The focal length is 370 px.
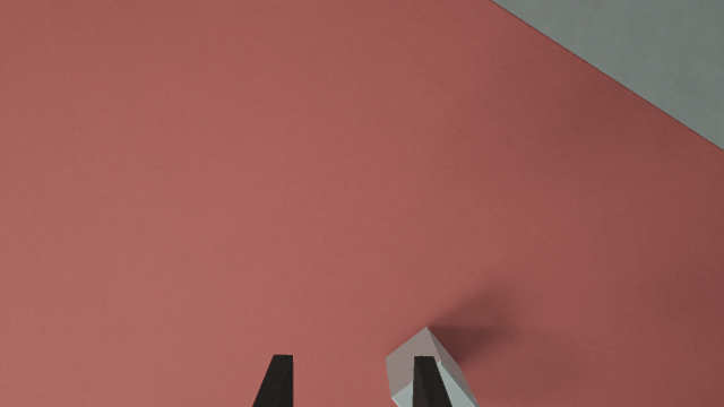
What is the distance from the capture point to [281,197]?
8.65 inches

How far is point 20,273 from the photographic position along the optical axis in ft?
0.729

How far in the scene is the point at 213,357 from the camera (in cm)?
23.0

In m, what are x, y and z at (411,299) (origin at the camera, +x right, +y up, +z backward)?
(0.031, -0.060, -0.227)

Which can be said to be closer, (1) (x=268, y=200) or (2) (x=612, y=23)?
(1) (x=268, y=200)

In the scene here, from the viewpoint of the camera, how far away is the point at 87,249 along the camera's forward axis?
0.726 ft

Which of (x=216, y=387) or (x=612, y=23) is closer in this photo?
(x=216, y=387)

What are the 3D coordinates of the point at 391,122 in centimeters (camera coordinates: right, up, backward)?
(1.8, 4.8, -21.6)

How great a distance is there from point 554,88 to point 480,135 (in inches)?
2.01

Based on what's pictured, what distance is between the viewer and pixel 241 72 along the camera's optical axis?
0.695 ft

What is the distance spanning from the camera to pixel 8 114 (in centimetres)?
21.2

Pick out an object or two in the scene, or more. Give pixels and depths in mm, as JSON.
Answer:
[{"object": "block", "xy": [405, 370], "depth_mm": 203}]

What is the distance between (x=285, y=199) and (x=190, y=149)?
6.3 cm

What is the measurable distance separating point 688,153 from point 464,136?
0.136 m

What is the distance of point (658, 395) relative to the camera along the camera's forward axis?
9.31 inches

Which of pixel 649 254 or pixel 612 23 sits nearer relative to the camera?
pixel 649 254

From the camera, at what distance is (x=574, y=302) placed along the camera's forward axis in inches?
9.02

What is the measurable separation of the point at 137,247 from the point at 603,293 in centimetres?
28.9
